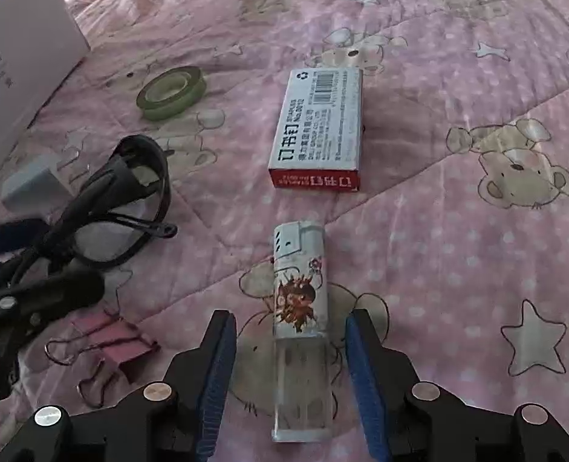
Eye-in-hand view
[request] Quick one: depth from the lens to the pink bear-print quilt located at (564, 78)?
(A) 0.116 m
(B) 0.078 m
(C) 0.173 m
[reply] (C) 0.173 m
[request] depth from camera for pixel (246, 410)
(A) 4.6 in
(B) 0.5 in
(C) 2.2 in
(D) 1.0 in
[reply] (A) 4.6 in
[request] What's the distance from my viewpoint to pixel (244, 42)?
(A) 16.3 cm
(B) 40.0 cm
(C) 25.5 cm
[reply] (C) 25.5 cm
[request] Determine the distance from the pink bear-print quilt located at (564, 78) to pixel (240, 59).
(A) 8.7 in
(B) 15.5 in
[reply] (A) 8.7 in
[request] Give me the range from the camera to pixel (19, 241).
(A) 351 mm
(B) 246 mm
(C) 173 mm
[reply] (C) 173 mm
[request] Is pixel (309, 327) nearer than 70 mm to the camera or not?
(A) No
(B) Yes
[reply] (A) No
